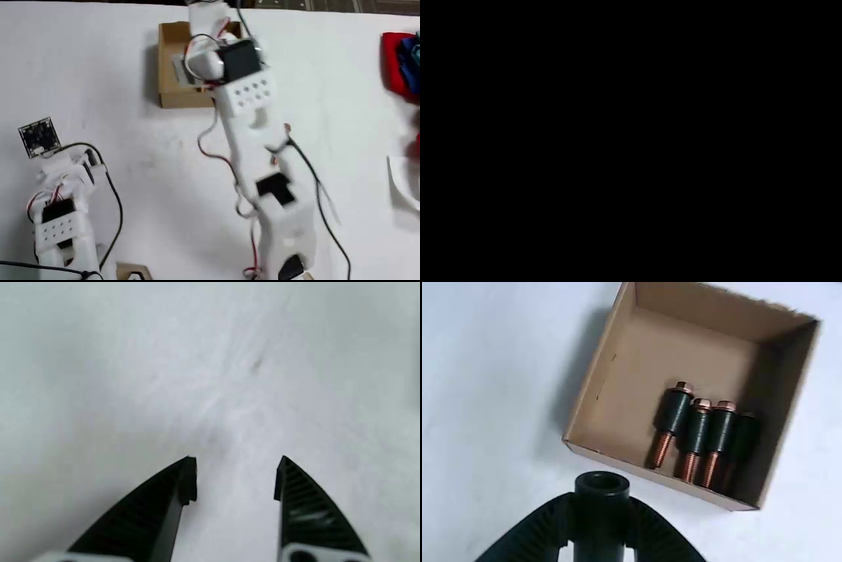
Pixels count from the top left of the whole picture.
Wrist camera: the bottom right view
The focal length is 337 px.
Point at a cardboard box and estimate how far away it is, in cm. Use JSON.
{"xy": [665, 344], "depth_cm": 30.5}
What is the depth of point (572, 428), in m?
0.251
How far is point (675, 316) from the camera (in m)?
0.306
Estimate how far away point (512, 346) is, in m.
0.316
